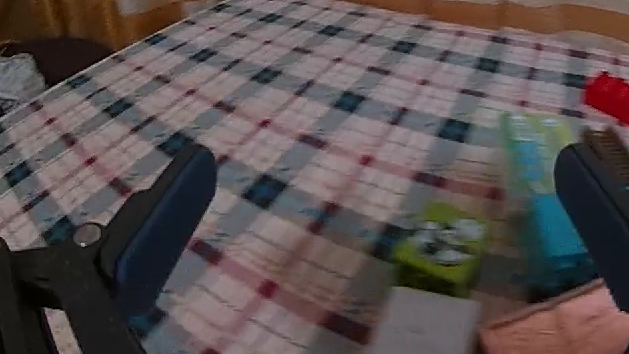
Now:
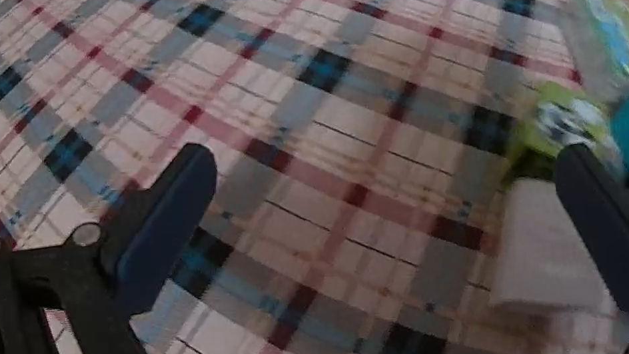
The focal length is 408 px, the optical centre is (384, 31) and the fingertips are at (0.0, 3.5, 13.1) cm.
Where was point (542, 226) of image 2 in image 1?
[406, 326]
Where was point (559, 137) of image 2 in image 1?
[433, 251]
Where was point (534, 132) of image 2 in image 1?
[408, 249]
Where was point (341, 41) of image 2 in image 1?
[282, 167]
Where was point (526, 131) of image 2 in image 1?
[401, 248]
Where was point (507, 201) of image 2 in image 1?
[386, 304]
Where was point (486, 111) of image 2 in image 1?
[395, 228]
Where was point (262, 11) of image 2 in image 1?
[225, 140]
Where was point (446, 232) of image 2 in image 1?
[335, 324]
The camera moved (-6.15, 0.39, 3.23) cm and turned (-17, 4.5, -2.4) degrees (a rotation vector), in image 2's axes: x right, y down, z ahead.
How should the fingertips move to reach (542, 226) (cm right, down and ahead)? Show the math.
In image 1: (406, 326)
Lens distortion: too large to triangulate
Estimated depth ≈ 12.1 cm
Right of the camera ≈ 5.4 cm
Down from the camera ≈ 6.7 cm
From the fingertips = (right, down, depth) − fingertips = (5.4, 6.7, 12.1) − (0.0, 3.5, 13.1) = (5.4, 3.2, -1.0) cm
Is that point where the fingertips would close? no
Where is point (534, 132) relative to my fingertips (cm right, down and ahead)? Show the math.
In image 1: (408, 249)
Lens distortion: significant, but it mostly cancels in the depth
Corrected for the turn = (408, 249) rotated by (17, -4.5, 2.4) degrees = (369, 111)
Disparity in x = 369 − 534 = -165 px
Pixels from centre = 369 − 384 = -15 px
Depth = (focal length × move right − pixels from centre × move ahead) ÷ disparity = (408 × (-6.15) − (-15) × 3.23) ÷ (-165) = (-2509.2 − (-48.45)) ÷ (-165) = -2460.75 ÷ (-165) = 14.9 cm
Right of the camera ≈ 5.9 cm
Down from the camera ≈ 4.0 cm
From the fingertips = (right, down, depth) − fingertips = (5.9, 4.0, 14.9) − (0.0, 3.5, 13.1) = (5.9, 0.5, 1.8) cm
Is that point where the fingertips would close? no
